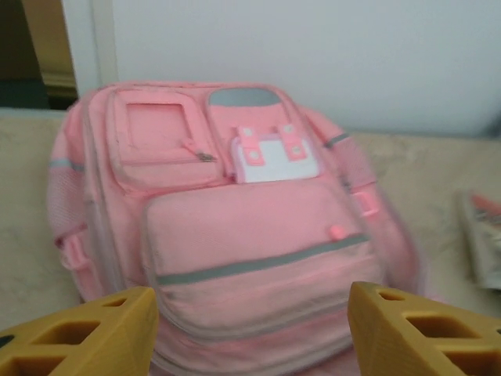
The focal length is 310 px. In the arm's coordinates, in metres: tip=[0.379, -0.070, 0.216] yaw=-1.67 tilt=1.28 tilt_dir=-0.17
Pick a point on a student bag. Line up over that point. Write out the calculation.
Student bag: pixel (250, 227)
Where the gripper would land: below the image
Offset right in the image ≈ 0.031 m
Offset up in the image ≈ 0.138 m
Image right, in the arm's axes = (cos(yaw), sin(yaw)) = (cos(-1.67), sin(-1.67)) = (-0.099, -0.995)
Image up, in the arm's axes = (-sin(yaw), cos(yaw)) = (0.995, -0.099)
Move = offset right · image right + offset up · image up = 0.031 · (-0.099, -0.995) + 0.138 · (0.995, -0.099) = (0.134, -0.045) m
New position = tip + move = (0.379, -0.070) + (0.134, -0.045) = (0.513, -0.115) m
Length of the move = √(0.134² + (-0.045)²) = 0.141 m
Lined up before moving (within 0.02 m)? 0.141 ≥ 0.02, so no
